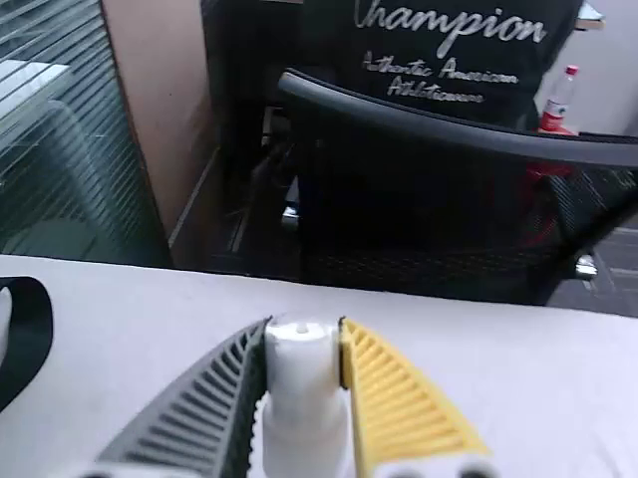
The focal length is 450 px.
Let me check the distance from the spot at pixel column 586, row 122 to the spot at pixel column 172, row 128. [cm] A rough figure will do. 183 centimeters
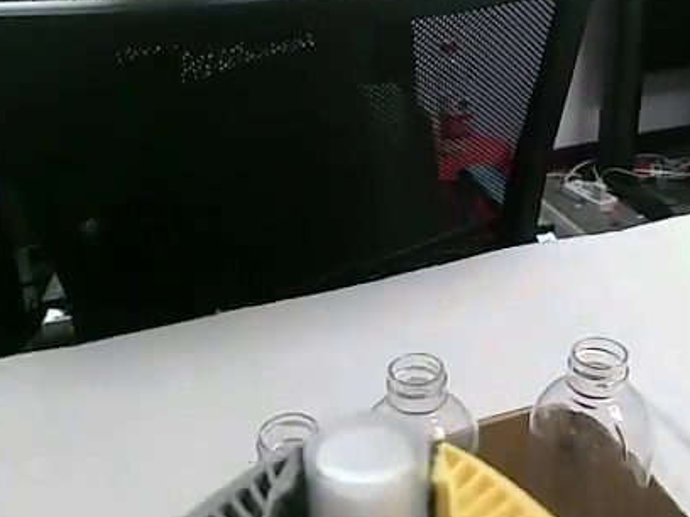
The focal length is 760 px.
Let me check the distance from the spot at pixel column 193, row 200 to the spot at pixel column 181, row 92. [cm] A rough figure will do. 10 centimeters
